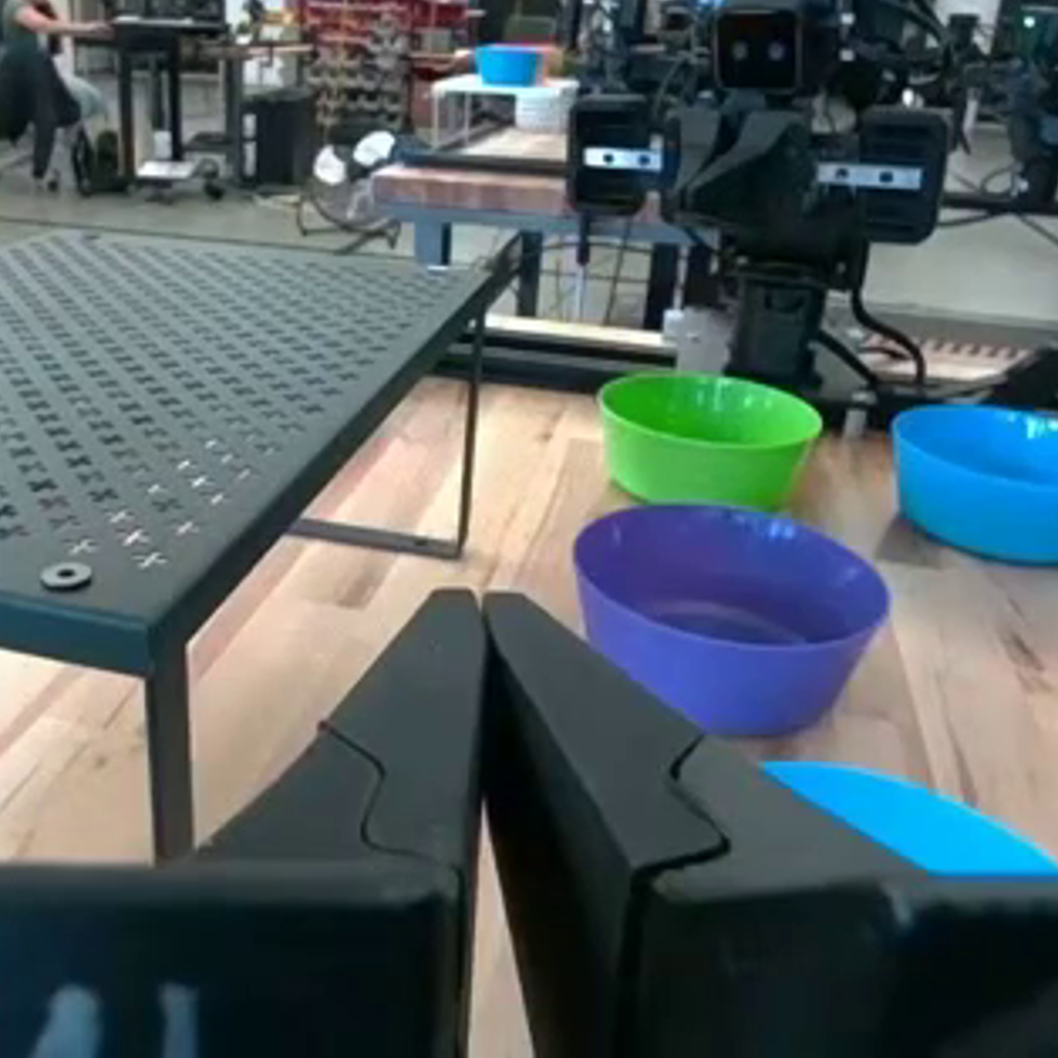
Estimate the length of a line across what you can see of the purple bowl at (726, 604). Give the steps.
Real span ≈ 11.9 cm
Edge pixels: (586, 525), (844, 679)
Span in the image = √((844 - 586)² + (679 - 525)²) = 300 px
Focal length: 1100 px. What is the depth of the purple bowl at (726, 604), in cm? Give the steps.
Distance from the camera = focal length · real span / span in the image = 1100 · 11.9 / 300 = 43.6 cm
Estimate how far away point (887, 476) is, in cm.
64.5
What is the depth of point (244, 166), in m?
4.15
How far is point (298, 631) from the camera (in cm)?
46.2
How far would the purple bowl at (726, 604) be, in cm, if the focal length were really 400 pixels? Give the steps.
Distance from the camera = focal length · real span / span in the image = 400 · 11.9 / 300 = 15.9 cm
